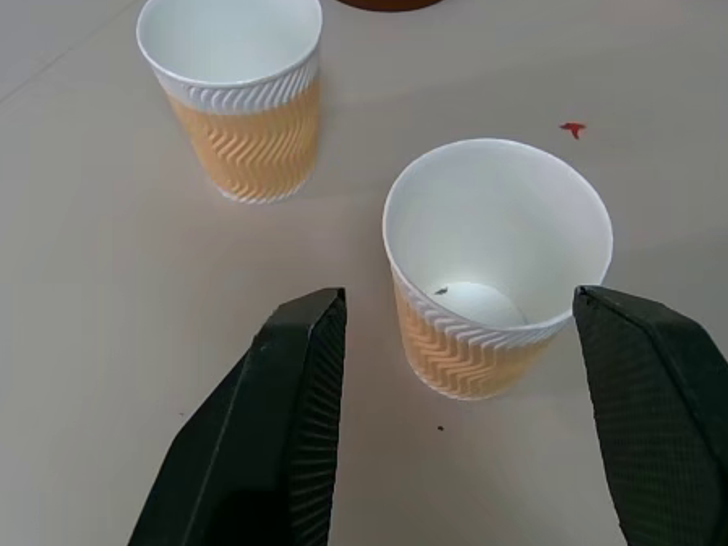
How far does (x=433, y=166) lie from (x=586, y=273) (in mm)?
66

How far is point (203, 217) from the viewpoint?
0.311m

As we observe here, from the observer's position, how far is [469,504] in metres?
0.244

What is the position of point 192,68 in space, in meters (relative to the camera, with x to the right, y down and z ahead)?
(-0.075, -0.089, 0.279)

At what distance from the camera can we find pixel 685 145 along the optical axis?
0.330 m

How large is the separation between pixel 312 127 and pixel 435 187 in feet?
0.285

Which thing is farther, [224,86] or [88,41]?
[88,41]

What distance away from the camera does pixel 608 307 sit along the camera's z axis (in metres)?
0.088

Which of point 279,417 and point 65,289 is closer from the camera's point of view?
point 279,417

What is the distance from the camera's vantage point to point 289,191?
316 millimetres

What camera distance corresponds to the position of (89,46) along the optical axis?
0.372 meters

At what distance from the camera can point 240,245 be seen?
0.996ft

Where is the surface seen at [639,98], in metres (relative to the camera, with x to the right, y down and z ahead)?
(0.153, -0.098, 0.347)

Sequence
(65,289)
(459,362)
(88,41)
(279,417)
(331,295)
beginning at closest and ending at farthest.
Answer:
(279,417) → (331,295) → (459,362) → (65,289) → (88,41)

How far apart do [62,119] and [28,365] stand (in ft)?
0.463

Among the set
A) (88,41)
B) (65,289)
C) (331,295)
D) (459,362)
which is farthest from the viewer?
(88,41)

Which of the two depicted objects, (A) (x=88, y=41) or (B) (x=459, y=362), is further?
(A) (x=88, y=41)

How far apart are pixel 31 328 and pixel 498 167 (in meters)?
0.209

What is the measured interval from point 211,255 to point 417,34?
183 millimetres

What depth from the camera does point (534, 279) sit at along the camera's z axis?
10.24 inches

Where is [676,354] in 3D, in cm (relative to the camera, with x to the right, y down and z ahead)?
(3.5, 0.9, 7.1)

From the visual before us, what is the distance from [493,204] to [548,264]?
3.2 centimetres

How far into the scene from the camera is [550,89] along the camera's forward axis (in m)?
0.350
